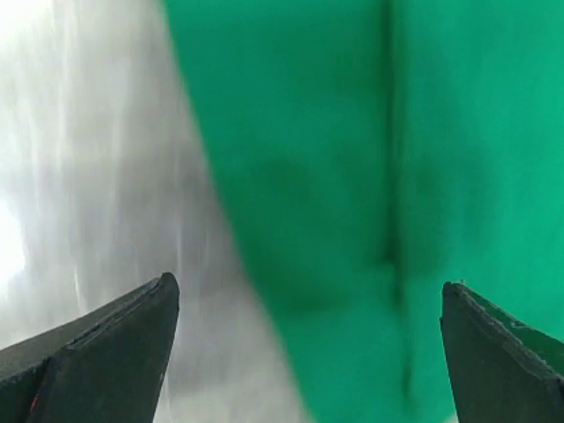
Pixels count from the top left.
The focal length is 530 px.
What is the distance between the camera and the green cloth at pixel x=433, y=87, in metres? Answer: 0.187
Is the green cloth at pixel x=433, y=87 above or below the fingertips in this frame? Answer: Above
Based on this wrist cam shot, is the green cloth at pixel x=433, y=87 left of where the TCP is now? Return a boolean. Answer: False
